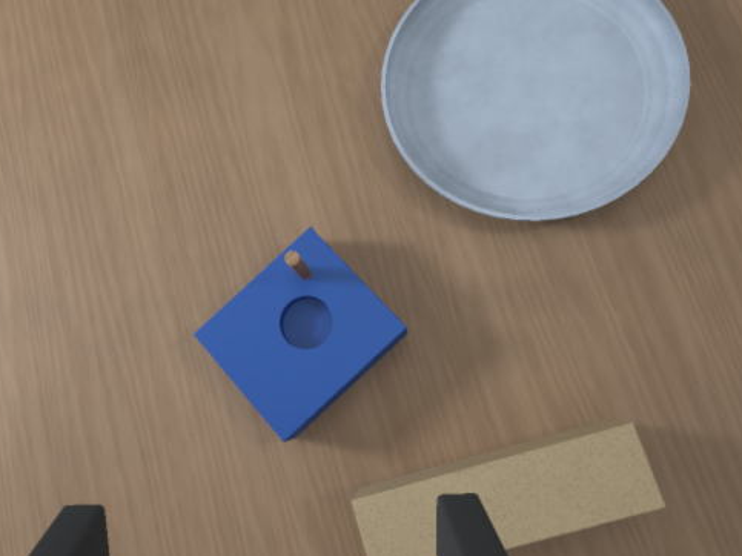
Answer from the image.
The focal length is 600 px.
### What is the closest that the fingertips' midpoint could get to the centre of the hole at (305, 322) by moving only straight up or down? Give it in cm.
8

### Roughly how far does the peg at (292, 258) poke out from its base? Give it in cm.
4

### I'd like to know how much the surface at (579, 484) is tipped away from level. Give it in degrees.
0

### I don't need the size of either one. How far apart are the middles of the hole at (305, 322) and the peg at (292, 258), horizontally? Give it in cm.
3

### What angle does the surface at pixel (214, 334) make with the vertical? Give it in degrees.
90

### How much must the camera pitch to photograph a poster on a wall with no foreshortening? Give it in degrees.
78

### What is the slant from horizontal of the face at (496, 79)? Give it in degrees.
0

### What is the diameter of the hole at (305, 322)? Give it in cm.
3

